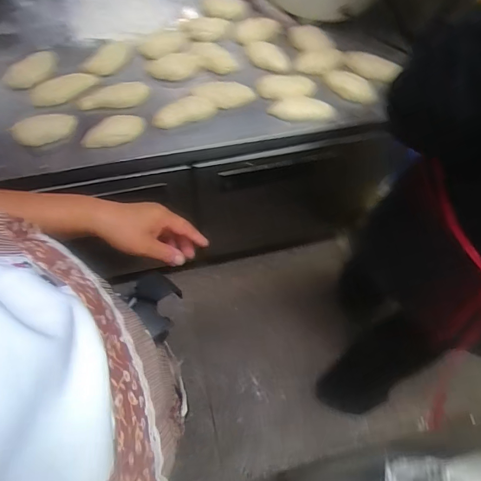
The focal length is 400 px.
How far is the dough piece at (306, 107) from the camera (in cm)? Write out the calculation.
Edges: (267, 109), (335, 109)
Real size ≈ 14.7 cm
Size in pixels = 335 − 267 = 68 px
Distance from the camera = focal length × real size / size in pixels = 400 × 14.7 / 68 = 86.5 cm
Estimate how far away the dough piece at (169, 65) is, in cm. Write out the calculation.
Edges: (146, 69), (200, 64)
Real size ≈ 12.2 cm
Size in pixels = √((200 − 146)² + (69 − 64)²) = 54 px
Distance from the camera = focal length × real size / size in pixels = 400 × 12.2 / 54 = 90.4 cm
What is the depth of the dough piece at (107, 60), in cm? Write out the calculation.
Edges: (92, 74), (126, 42)
Real size ≈ 10.2 cm
Size in pixels = √((126 − 92)² + (74 − 42)²) = 47 px
Distance from the camera = focal length × real size / size in pixels = 400 × 10.2 / 47 = 86.8 cm
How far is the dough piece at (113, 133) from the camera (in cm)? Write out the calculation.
Edges: (81, 140), (146, 122)
Real size ≈ 13.4 cm
Size in pixels = √((146 − 81)² + (140 − 122)²) = 67 px
Distance from the camera = focal length × real size / size in pixels = 400 × 13.4 / 67 = 80.0 cm
